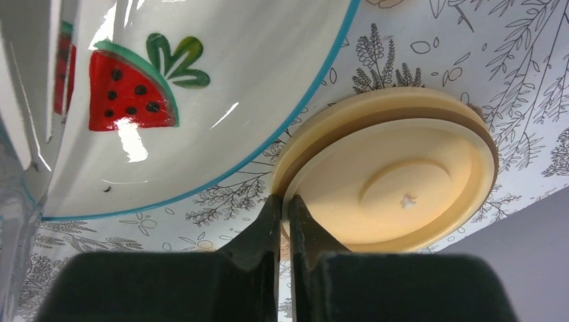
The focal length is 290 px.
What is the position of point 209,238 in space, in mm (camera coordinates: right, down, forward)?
(-48, 45, 177)

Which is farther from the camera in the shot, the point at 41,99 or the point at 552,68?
the point at 552,68

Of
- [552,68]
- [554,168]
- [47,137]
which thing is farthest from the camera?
[554,168]

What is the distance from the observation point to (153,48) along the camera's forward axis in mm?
92

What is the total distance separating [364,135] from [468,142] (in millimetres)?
53

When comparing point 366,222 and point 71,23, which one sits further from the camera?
point 366,222

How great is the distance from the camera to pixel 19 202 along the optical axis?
4.58 inches

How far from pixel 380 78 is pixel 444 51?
27 mm

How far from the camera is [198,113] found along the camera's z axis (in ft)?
0.35

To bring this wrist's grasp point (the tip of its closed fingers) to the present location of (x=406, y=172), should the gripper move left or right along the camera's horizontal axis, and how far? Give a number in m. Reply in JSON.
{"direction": "right", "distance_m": 0.058}

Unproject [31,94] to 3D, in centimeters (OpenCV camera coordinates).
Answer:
(-8.4, -2.3, 9.4)

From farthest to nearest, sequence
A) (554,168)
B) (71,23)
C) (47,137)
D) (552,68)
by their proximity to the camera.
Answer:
(554,168), (552,68), (47,137), (71,23)

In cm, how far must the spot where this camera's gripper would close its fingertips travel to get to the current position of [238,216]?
3.5

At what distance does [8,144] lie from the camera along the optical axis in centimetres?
10.4

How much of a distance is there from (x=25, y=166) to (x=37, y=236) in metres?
0.07

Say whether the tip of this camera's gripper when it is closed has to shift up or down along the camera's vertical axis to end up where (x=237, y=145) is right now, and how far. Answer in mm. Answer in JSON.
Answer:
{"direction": "up", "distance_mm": 25}

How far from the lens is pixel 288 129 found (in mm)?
130

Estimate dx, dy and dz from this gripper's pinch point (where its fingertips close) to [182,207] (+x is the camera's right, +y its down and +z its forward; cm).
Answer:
(-5.5, 0.5, 0.6)

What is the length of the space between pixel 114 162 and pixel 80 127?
0.02 meters

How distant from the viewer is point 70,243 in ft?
0.53

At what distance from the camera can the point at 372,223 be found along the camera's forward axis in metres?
0.16

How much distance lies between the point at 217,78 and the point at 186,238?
11.0 centimetres

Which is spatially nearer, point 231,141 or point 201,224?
point 231,141

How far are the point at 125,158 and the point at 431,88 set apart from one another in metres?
0.13

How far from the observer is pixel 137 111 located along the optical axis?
105 millimetres

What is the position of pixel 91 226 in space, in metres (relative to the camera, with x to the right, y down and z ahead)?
(-0.106, 0.034, 0.155)

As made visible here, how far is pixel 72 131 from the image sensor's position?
0.11 meters
